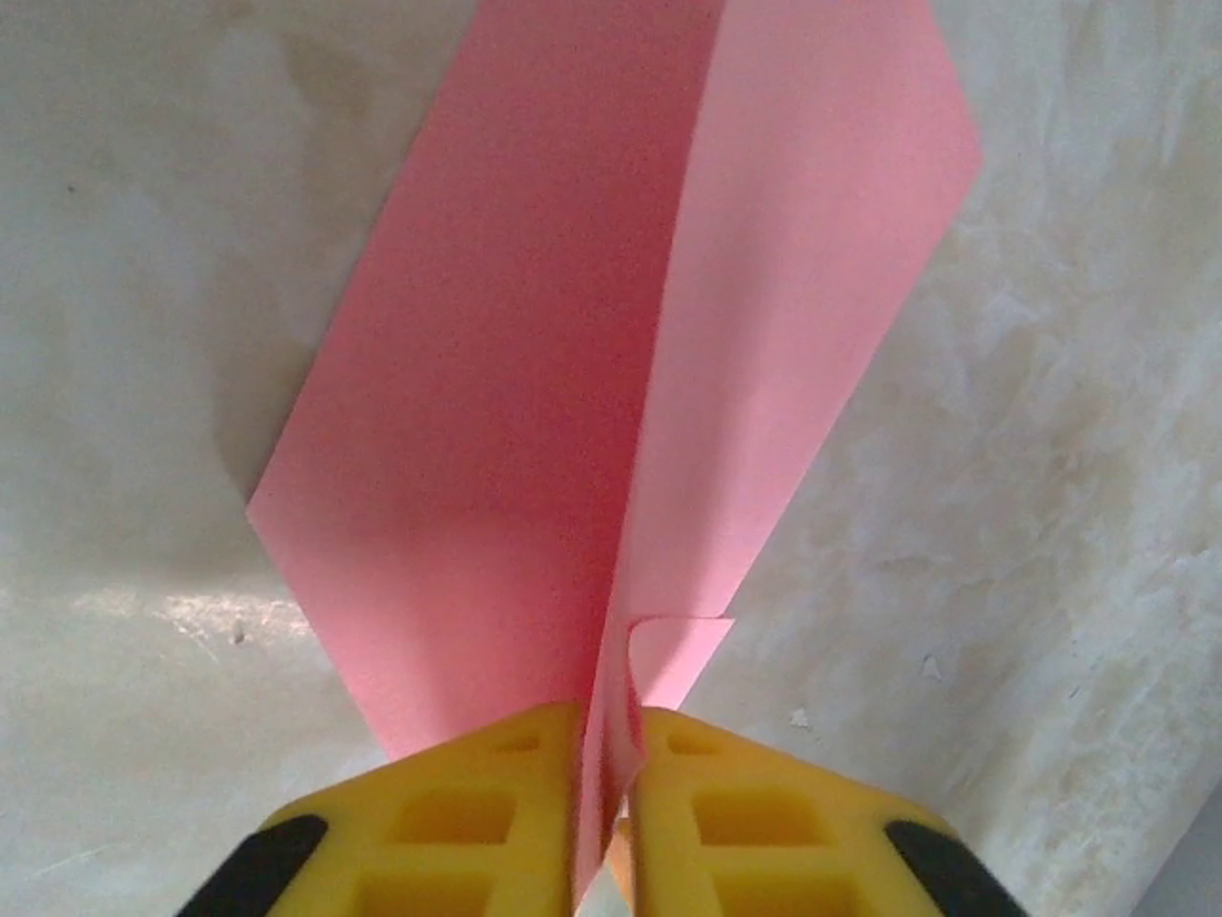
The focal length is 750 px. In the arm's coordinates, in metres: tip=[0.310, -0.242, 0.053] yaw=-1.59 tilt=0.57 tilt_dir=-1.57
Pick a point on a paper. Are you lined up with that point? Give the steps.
Paper: pixel (652, 243)
Where the gripper would land: (494, 609)
Offset right in the image: about 0.028 m
Offset up in the image: about 0.054 m
Image right, in the arm's axes = (cos(yaw), sin(yaw)) = (cos(-1.59), sin(-1.59)) = (-0.019, -1.000)
Image up, in the arm's axes = (-sin(yaw), cos(yaw)) = (1.000, -0.019)
Move = offset right * image right + offset up * image up = 0.028 * (-0.019, -1.000) + 0.054 * (1.000, -0.019) = (0.053, -0.029) m
Goal = tip + move = (0.310, -0.242) + (0.053, -0.029) = (0.363, -0.271) m
Length of the move = sqrt(0.053^2 + (-0.029)^2) = 0.060 m
Lined up (within 0.02 m)? 0.060 >= 0.02, so no
